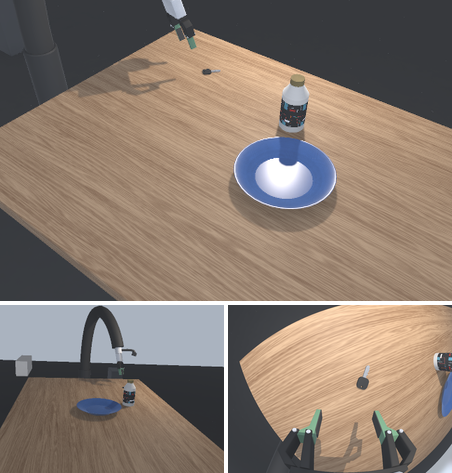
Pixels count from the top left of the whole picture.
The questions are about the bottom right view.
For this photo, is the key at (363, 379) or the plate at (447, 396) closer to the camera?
the key
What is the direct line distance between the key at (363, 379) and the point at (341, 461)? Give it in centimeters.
~22.7 centimeters
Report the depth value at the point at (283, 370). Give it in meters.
~0.170 meters
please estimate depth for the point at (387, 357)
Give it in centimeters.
~19.8 centimeters
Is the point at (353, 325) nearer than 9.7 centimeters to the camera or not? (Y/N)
N
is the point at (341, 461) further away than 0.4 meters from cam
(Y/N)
N
